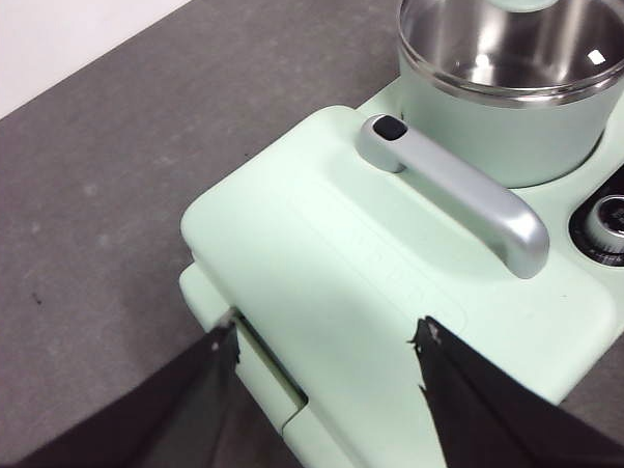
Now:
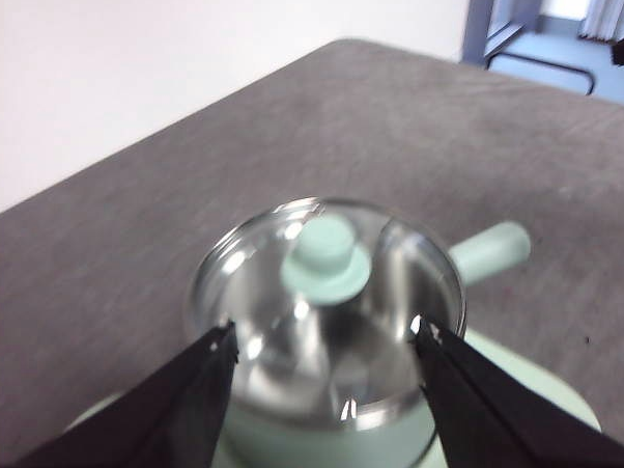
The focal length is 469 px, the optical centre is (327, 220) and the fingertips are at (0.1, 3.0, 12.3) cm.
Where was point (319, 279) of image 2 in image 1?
out of view
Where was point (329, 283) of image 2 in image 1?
out of view
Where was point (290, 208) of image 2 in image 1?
out of view
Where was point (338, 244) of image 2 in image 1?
out of view
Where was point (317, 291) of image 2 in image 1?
[514, 4]
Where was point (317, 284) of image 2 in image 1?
out of view
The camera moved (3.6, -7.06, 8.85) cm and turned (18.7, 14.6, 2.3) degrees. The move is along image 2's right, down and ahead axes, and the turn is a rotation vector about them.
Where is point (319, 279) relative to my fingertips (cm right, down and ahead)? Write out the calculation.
Same point in image 1: out of view, so can't triangulate
Depth by eye: about 25.6 cm
Right of the camera = (x - centre x) * depth / focal length = (319 - 327) * 25.6 / 469 = -0.4 cm
Down from the camera = (y - centre y) * depth / focal length = (279 - 220) * 25.6 / 469 = 3.2 cm
From the fingertips = (right, down, depth) - fingertips = (-0.4, 3.2, 25.6) - (0.1, 3.0, 12.3) = (-0.5, 0.2, 13.3) cm
Would closing now pinch that exact spot? no
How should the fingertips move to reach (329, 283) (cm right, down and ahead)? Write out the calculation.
Same point in image 1: out of view, so can't triangulate
Depth by eye: about 25.5 cm
Right of the camera = (x - centre x) * depth / focal length = (329 - 327) * 25.5 / 469 = 0.1 cm
Down from the camera = (y - centre y) * depth / focal length = (283 - 220) * 25.5 / 469 = 3.4 cm
From the fingertips = (right, down, depth) - fingertips = (0.1, 3.4, 25.5) - (0.1, 3.0, 12.3) = (0.0, 0.4, 13.2) cm
Would closing now pinch that exact spot? no
